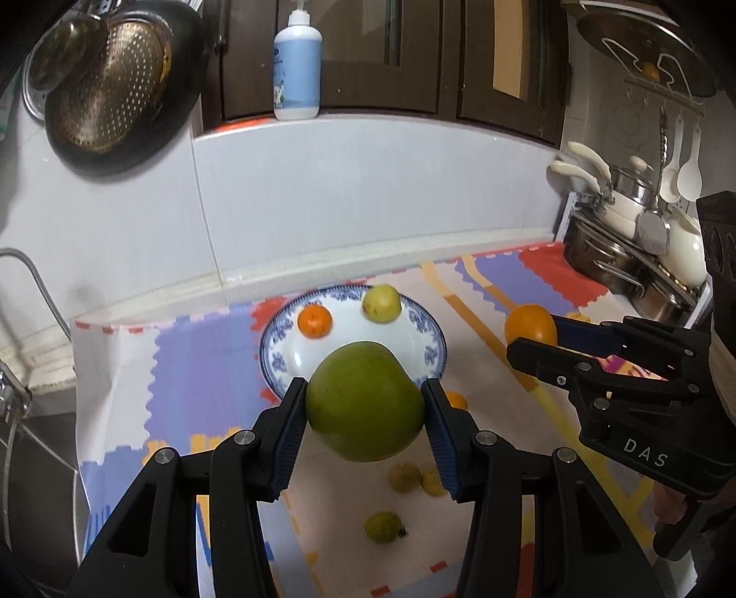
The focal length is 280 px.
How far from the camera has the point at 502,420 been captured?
0.831 ft

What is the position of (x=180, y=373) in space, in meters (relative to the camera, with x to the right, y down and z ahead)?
(-0.224, 0.074, 0.285)

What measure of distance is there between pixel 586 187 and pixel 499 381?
628 millimetres

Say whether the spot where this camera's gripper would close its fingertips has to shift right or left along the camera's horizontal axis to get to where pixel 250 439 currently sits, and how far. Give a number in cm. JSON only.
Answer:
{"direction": "left", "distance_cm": 3.4}

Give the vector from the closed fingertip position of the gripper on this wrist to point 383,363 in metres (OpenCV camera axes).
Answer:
(0.007, -0.017, -0.033)

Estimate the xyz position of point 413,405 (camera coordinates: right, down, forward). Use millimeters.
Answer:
(17, 32, 94)

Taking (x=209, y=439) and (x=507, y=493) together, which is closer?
(x=507, y=493)

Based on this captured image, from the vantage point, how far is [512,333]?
0.465 feet

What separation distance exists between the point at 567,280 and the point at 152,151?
0.71 m

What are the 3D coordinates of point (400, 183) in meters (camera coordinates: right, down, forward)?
(0.051, -0.182, 0.367)

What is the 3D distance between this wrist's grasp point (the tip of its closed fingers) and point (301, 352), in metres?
0.20

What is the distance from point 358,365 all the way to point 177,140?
322 mm

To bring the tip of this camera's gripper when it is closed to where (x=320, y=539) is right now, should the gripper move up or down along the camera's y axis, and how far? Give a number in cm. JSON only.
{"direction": "down", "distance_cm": 14.4}

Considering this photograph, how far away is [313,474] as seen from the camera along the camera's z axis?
0.699 feet

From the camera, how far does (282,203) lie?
0.33 meters

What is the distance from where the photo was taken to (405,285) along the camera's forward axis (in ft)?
1.37

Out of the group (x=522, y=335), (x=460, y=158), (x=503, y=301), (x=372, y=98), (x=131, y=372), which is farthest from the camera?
(x=503, y=301)

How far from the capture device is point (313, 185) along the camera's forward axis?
326mm

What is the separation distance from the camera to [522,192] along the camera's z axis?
455 millimetres

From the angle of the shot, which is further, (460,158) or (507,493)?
(460,158)

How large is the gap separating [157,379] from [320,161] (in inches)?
13.33

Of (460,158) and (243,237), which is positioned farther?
(460,158)

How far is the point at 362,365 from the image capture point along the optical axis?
93 mm

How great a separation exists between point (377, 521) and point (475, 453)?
5.95 inches

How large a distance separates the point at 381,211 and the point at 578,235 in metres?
0.46

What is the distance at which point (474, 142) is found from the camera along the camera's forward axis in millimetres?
357

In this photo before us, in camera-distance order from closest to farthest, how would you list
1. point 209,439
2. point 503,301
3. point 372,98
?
point 209,439
point 372,98
point 503,301
